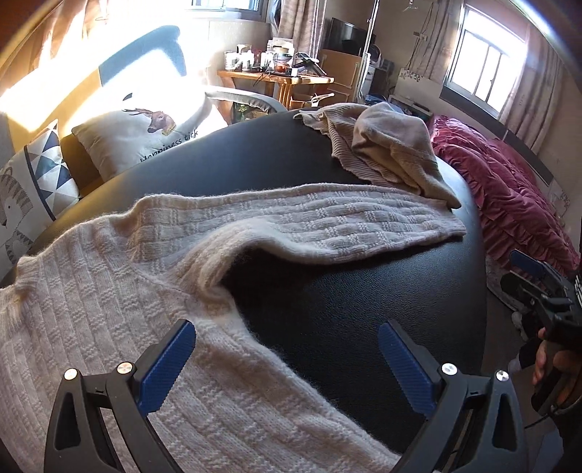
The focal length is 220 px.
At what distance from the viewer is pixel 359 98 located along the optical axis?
140.3 cm

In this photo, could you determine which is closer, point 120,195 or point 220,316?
point 220,316

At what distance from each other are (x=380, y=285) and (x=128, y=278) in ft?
0.76

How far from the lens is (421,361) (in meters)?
0.07

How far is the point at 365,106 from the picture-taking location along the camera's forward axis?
0.42 meters

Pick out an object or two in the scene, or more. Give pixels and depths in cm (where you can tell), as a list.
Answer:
- black leather table (346, 309): 17.9 cm
- crimson ruffled cover (509, 204)
- cluttered wooden desk (276, 76): 84.1 cm
- cream knitted sweater (109, 309): 14.1 cm

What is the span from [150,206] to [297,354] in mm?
191

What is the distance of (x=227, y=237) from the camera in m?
0.17

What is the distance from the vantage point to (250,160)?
31.9 centimetres

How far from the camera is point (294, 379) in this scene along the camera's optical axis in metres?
0.13

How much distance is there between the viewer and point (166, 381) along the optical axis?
2.86 inches

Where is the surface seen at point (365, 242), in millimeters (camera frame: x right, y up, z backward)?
(81, 13, -219)

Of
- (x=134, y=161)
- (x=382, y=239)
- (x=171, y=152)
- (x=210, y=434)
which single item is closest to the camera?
(x=210, y=434)

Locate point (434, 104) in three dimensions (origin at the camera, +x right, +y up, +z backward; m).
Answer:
(1.787, 1.808, -1.794)

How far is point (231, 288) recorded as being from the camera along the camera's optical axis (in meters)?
0.18

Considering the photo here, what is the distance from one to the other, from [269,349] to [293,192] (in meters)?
0.18

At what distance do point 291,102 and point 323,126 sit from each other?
0.81 meters

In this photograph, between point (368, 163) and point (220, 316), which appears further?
point (368, 163)
